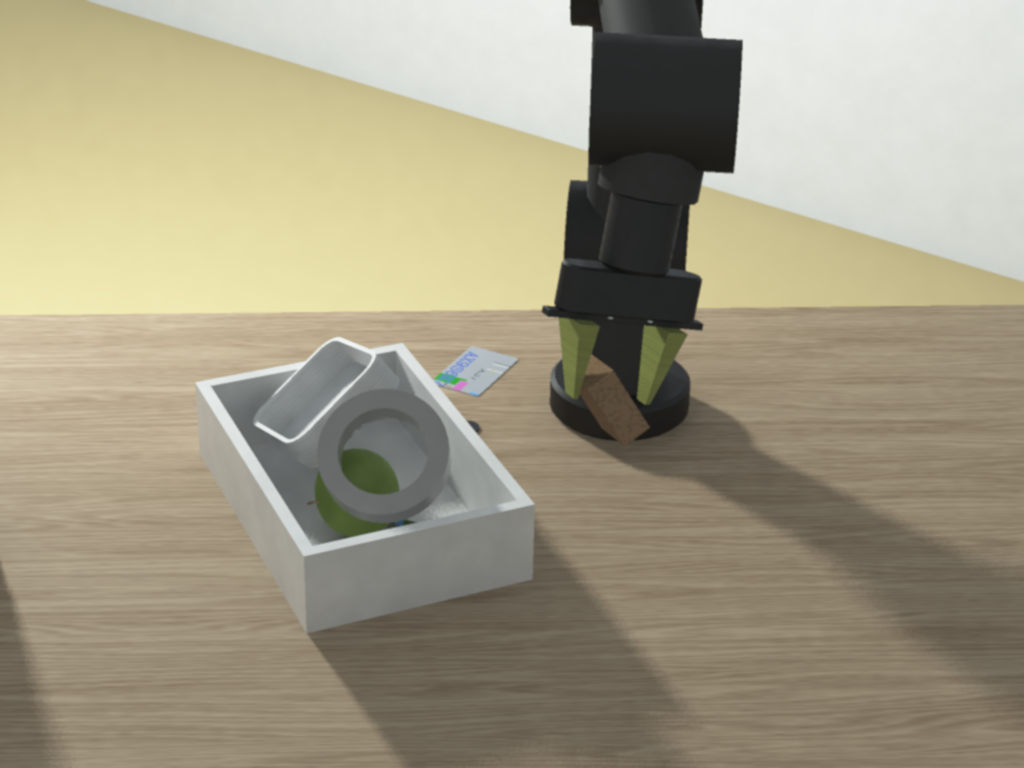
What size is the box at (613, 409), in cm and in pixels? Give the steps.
Physical size ~ 6.7 cm
Opposite edges: (587, 367), (633, 439)
Apparent size = sqrt((633 - 587)**2 + (439 - 367)**2) = 85 px
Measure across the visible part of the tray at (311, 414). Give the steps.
Physical size ~ 11.8 cm
Opposite edges: (277, 448), (374, 352)
Apparent size = sqrt((374 - 277)**2 + (448 - 352)**2) = 136 px
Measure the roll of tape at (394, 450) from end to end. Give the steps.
Physical size ~ 11.0 cm
Opposite edges: (325, 485), (444, 426)
Apparent size = sqrt((444 - 325)**2 + (485 - 426)**2) = 133 px
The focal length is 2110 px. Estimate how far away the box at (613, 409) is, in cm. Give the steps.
Distance from the camera = focal length * physical size / apparent size = 2110 * 6.7 / 85 = 166.3 cm
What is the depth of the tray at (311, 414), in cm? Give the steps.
Distance from the camera = focal length * physical size / apparent size = 2110 * 11.8 / 136 = 183.1 cm
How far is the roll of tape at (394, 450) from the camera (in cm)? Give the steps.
Distance from the camera = focal length * physical size / apparent size = 2110 * 11.0 / 133 = 174.5 cm
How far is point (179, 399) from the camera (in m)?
2.03
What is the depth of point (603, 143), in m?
1.58
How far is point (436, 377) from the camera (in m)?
2.07
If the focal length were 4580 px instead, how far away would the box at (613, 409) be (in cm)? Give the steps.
Distance from the camera = focal length * physical size / apparent size = 4580 * 6.7 / 85 = 361.0 cm
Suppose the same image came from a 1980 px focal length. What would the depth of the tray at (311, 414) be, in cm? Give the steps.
Distance from the camera = focal length * physical size / apparent size = 1980 * 11.8 / 136 = 171.8 cm
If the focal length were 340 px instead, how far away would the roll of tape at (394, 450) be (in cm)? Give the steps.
Distance from the camera = focal length * physical size / apparent size = 340 * 11.0 / 133 = 28.1 cm
